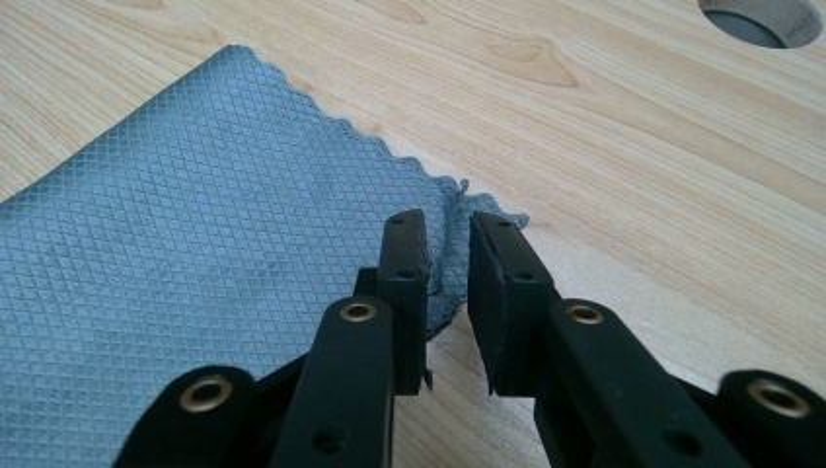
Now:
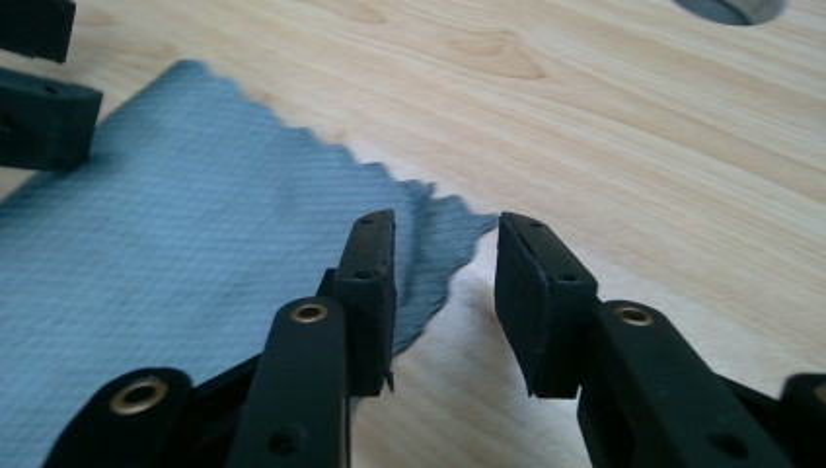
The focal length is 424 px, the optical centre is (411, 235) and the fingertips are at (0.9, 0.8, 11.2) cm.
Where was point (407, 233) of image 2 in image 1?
[438, 228]
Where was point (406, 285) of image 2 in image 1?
[435, 277]
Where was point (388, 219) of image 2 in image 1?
[420, 219]
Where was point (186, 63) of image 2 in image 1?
[232, 48]
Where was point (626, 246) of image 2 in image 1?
[650, 255]
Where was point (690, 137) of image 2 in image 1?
[718, 154]
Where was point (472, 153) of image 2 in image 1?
[504, 154]
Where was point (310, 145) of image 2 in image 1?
[348, 136]
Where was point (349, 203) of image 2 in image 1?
[383, 194]
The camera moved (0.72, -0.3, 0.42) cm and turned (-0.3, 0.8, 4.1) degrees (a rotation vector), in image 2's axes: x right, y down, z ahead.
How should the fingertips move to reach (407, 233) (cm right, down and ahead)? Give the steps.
Same point in image 1: (438, 228)
Lens distortion: small
Corrected for the turn = (438, 228) rotated by (0.3, -0.8, -4.1) degrees = (431, 224)
Shift in x = 431 - 407 = 24 px
Pixels from centre = 431 - 411 = 20 px
Depth = (focal length × move right - pixels from centre × move ahead) / shift = (424 × 0.72 - 20 × 0.42) / 24 = (305.28 - 8.4) / 24 = 296.88 / 24 = 12.4 cm
Right of the camera = (x - centre x) × depth / focal length = (407 - 411) × 12.4 / 424 = -0.1 cm
Down from the camera = (y - centre y) × depth / focal length = (233 - 235) × 12.4 / 424 = -0.1 cm
Offset = (right, down, depth) - fingertips = (-0.1, -0.1, 12.4) - (0.9, 0.8, 11.2) = (-1.0, -0.9, 1.2) cm
Would the fingertips close on that exact spot? maybe
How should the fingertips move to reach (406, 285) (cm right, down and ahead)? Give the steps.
Same point in image 1: (435, 277)
Lens distortion: small
Corrected for the turn = (435, 277) rotated by (0.3, -0.8, -4.1) degrees = (432, 273)
Shift in x = 432 - 406 = 26 px
Pixels from centre = 432 - 411 = 21 px
Depth = (focal length × move right - pixels from centre × move ahead) / shift = (424 × 0.72 - 21 × 0.42) / 26 = (305.28 - 8.82) / 26 = 296.46 / 26 = 11.4 cm
Right of the camera = (x - centre x) × depth / focal length = (406 - 411) × 11.4 / 424 = -0.1 cm
Down from the camera = (y - centre y) × depth / focal length = (285 - 235) × 11.4 / 424 = 1.3 cm
Offset = (right, down, depth) - fingertips = (-0.1, 1.3, 11.4) - (0.9, 0.8, 11.2) = (-1.0, 0.5, 0.2) cm
Would the fingertips close on that exact spot? yes
